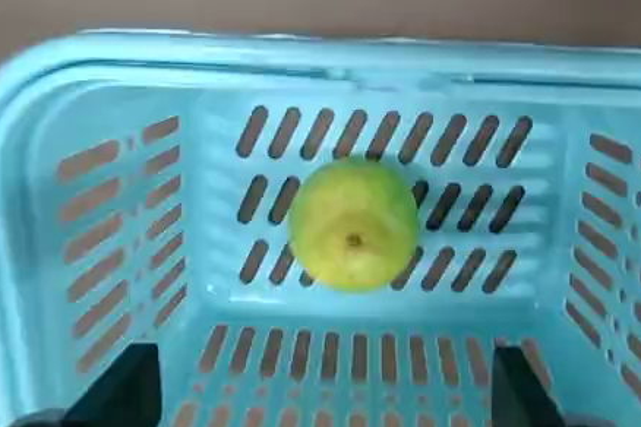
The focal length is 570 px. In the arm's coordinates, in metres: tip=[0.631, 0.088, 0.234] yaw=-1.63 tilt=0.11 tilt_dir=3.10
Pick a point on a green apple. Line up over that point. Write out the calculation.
Green apple: at (353, 223)
Going straight down, the gripper lands at: (349, 187)
Error right in the picture ~ 0.002 m
Error up in the picture ~ -0.020 m
Picture right, in the arm's axes = (cos(yaw), sin(yaw)) = (cos(-1.63), sin(-1.63)) = (-0.059, -0.998)
Picture up, in the arm's axes = (-sin(yaw), cos(yaw)) = (0.998, -0.059)
Move = error right * picture right + error up * picture up = 0.002 * (-0.059, -0.998) + (-0.020) * (0.998, -0.059) = (-0.020, -0.001) m
Target = tip + move = (0.631, 0.088) + (-0.020, -0.001) = (0.611, 0.087) m
Distance to move = sqrt((-0.020)**2 + (-0.001)**2) = 0.02002 m
Lined up already (within 0.02 m)? 0.02002 >= 0.02, so no
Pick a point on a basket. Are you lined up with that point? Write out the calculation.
Basket: at (357, 57)
Going straight down, the gripper lands at: (349, 187)
Error right in the picture ~ 0.007 m
Error up in the picture ~ 0.078 m
Picture right, in the arm's axes = (cos(yaw), sin(yaw)) = (cos(-1.63), sin(-1.63)) = (-0.059, -0.998)
Picture up, in the arm's axes = (-sin(yaw), cos(yaw)) = (0.998, -0.059)
Move = error right * picture right + error up * picture up = 0.007 * (-0.059, -0.998) + 0.078 * (0.998, -0.059) = (0.077, -0.012) m
Target = tip + move = (0.631, 0.088) + (0.077, -0.012) = (0.708, 0.076) m
Distance to move = sqrt(0.077**2 + (-0.012)**2) = 0.078 m
Lined up (within 0.02 m)? 0.078 >= 0.02, so no
